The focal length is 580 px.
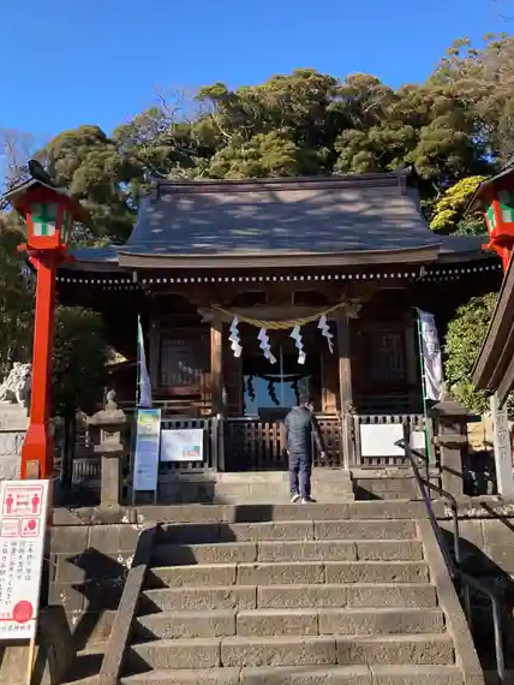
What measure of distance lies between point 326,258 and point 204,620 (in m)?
7.40

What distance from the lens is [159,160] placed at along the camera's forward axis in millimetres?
40517

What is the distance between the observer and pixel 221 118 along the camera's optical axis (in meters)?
40.3

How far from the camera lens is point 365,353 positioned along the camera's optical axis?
44.0 ft

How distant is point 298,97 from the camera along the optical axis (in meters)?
38.7

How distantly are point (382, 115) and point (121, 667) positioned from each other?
37.5m

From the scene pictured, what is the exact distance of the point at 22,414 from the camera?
8.92 meters

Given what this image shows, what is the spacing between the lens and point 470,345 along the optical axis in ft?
42.6

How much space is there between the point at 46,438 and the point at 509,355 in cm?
500

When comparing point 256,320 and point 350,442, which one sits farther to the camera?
point 256,320

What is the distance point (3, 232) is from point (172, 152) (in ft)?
96.0

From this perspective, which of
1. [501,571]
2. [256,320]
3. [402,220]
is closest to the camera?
[501,571]

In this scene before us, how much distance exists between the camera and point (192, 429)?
1000 cm

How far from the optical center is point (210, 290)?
12196mm

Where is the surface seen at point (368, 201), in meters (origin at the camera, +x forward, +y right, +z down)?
(16.85, 3.19, -4.04)

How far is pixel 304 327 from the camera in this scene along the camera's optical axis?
43.9 feet

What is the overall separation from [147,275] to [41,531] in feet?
21.3

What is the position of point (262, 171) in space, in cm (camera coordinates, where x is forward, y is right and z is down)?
(3403, 32, -984)

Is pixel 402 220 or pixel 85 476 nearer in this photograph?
pixel 85 476

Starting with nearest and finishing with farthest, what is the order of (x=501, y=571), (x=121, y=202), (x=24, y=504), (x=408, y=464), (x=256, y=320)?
(x=24, y=504)
(x=501, y=571)
(x=408, y=464)
(x=256, y=320)
(x=121, y=202)

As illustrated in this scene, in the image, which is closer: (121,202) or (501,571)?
(501,571)

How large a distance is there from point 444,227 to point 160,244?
1615 centimetres

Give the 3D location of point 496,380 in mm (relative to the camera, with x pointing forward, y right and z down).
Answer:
(5500, 2285, 361)
